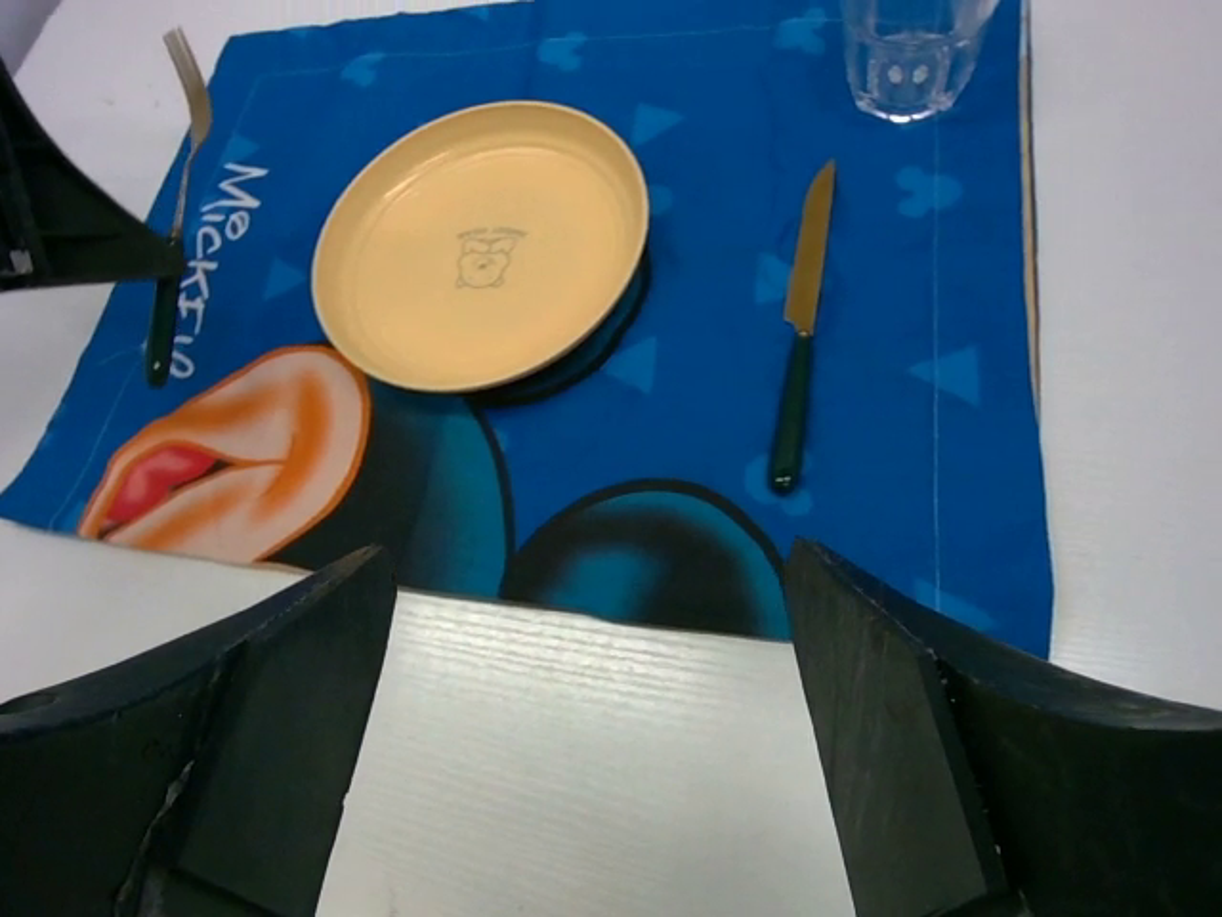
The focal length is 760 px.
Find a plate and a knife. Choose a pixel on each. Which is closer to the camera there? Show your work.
Plate: pixel (482, 247), depth ≈ 44.7 cm
Knife: pixel (816, 211), depth ≈ 40.2 cm
Compare the depths: 40.2 < 44.7
Closer: knife
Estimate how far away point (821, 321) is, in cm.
38.0
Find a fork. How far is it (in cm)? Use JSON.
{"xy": [159, 348], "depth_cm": 42.4}
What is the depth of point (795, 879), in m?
0.29
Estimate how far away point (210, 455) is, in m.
0.44
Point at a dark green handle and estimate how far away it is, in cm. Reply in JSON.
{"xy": [791, 419], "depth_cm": 35.7}
